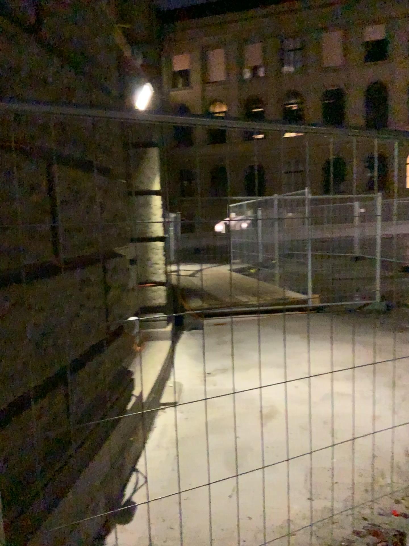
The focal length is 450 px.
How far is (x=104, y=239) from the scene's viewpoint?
8.81 feet

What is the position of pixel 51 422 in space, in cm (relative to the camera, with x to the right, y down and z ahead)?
(-59, 60, 177)

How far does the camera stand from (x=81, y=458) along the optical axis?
2074mm

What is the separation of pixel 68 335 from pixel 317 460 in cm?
188

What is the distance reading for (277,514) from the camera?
250cm

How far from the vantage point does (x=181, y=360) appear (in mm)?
4367

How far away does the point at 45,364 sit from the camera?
1.89 m

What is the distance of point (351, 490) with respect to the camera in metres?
2.68

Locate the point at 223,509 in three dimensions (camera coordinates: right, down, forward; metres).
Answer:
(0.11, 1.34, 2.52)

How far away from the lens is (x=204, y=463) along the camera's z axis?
9.72ft

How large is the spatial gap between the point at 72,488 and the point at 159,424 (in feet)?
4.61

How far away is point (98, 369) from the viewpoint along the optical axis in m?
2.43

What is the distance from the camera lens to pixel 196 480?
9.14 feet

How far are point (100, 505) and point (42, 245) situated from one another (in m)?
1.26

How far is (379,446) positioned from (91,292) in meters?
2.13

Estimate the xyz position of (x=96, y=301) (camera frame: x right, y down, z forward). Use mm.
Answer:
(-598, 187, 2521)
